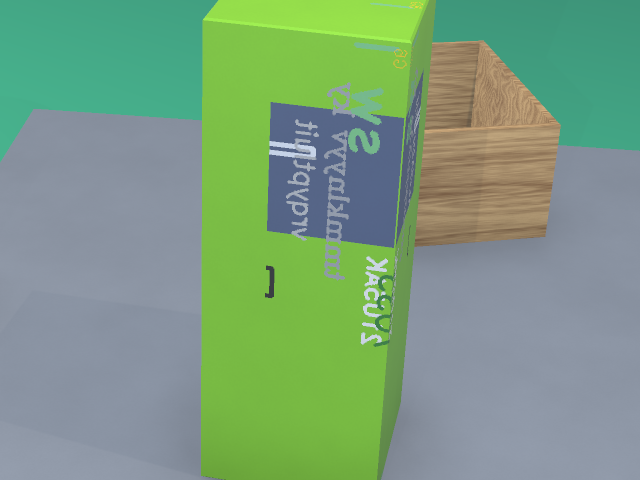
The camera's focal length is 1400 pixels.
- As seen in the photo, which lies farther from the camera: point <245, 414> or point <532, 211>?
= point <532, 211>
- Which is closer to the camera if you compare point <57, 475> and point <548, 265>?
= point <57, 475>
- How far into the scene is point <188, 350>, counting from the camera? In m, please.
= 0.657
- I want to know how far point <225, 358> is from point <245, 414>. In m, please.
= 0.027
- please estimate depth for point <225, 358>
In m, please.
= 0.545
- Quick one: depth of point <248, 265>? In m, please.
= 0.523
